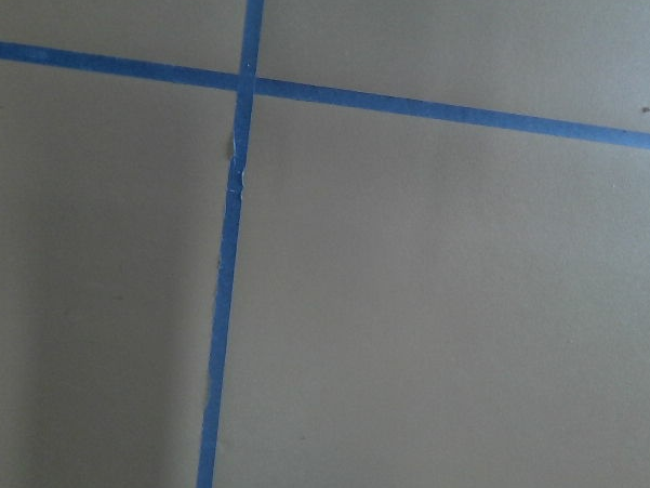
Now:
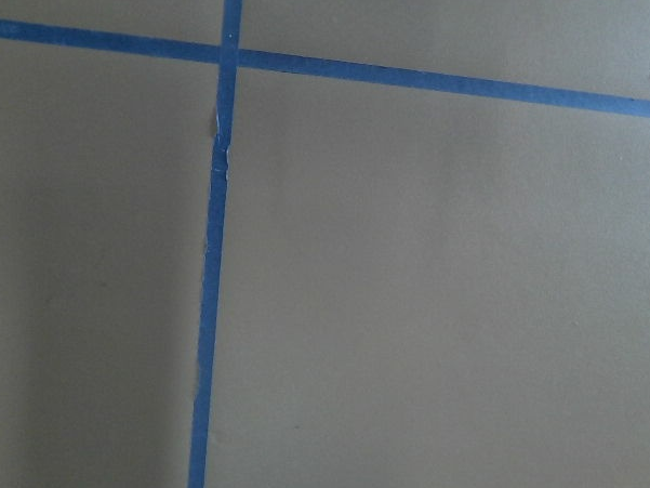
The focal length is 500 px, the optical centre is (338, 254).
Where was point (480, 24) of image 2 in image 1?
[483, 58]
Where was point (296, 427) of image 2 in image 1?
[302, 439]
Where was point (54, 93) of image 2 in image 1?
[80, 115]
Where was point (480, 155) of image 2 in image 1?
[482, 180]
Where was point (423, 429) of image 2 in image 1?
[424, 441]
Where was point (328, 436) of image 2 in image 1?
[332, 447]
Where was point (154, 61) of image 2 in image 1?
[175, 87]
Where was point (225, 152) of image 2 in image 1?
[240, 173]
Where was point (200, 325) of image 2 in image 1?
[212, 338]
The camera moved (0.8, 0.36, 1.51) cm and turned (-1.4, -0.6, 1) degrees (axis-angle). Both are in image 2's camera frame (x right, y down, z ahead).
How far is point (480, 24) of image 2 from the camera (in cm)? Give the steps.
Match in image 1: (483, 58)
Lens distortion: small
Without the rotation = (483, 58) rotated by (1.4, 0.6, -1) degrees = (487, 41)
Parallax in y = 41 - 24 = 17 px
Pixels from centre = 41 - 254 = -213 px
Depth = (focal length · move down - pixels from centre · move ahead) / parallax = (500 · 0.36 - (-213) · 1.51) / 17 = (180 - (-321.63)) / 17 = 501.63 / 17 = 29.5 cm
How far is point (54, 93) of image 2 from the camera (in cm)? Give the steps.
Match in image 1: (80, 115)
Lens distortion: small
Without the rotation = (80, 115) rotated by (1.4, 0.6, -1) degrees = (82, 107)
Parallax in x = 82 - 54 = 28 px
Pixels from centre = 82 - 338 = -256 px
Depth = (focal length · move right - pixels from centre · move ahead) / parallax = (500 · 0.8 - (-256) · 1.51) / 28 = (400 - (-386.56)) / 28 = 786.56 / 28 = 28.1 cm
